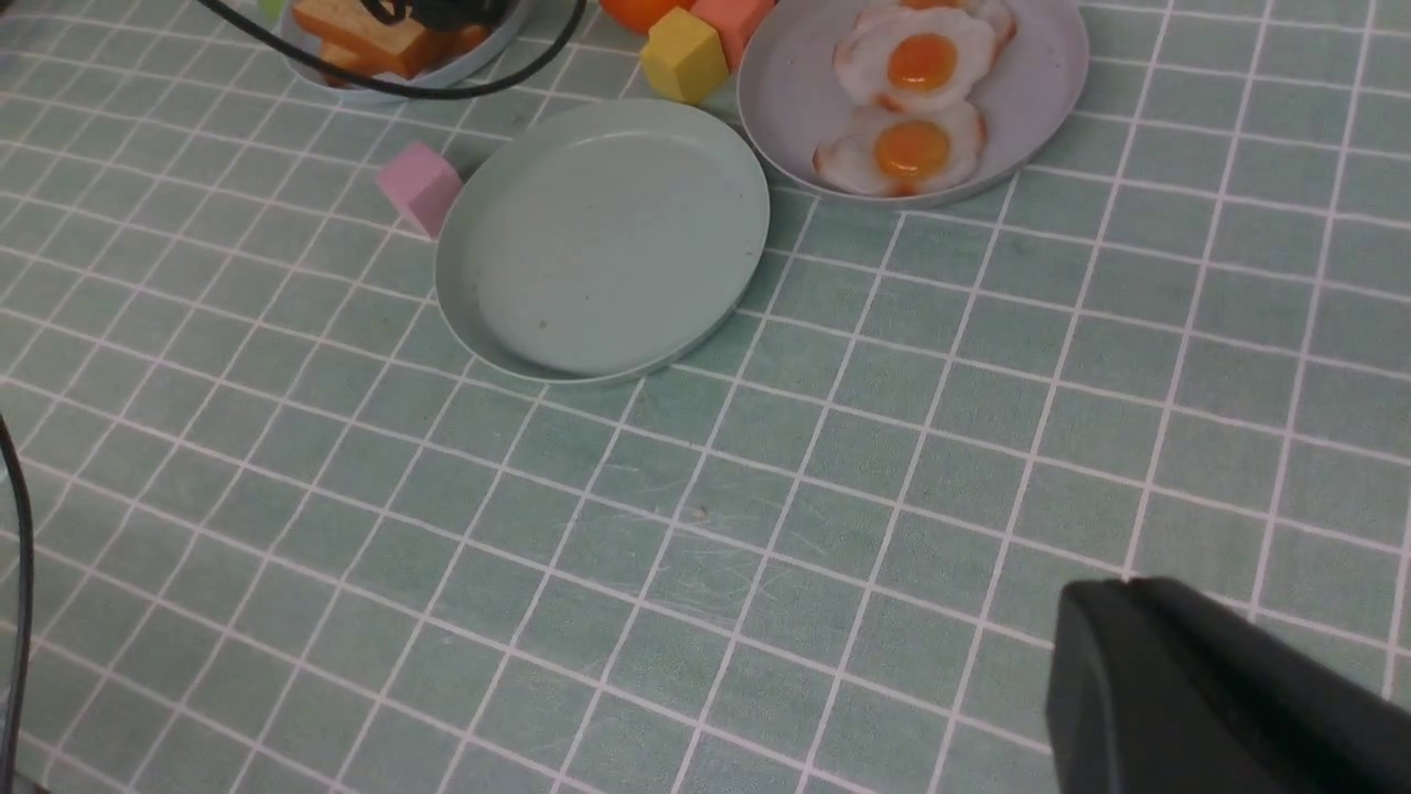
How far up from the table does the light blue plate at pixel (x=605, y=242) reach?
~1.8 centimeters
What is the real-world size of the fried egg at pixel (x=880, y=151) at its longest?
~9.0 centimeters
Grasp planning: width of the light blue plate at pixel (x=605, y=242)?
~18.6 centimeters
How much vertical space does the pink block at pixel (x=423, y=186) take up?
~4.0 centimeters
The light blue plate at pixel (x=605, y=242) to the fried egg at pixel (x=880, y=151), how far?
~15.9 centimeters
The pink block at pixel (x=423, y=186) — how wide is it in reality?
~4.3 centimeters
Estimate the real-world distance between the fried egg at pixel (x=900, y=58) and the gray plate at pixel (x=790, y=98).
~6.5 centimeters
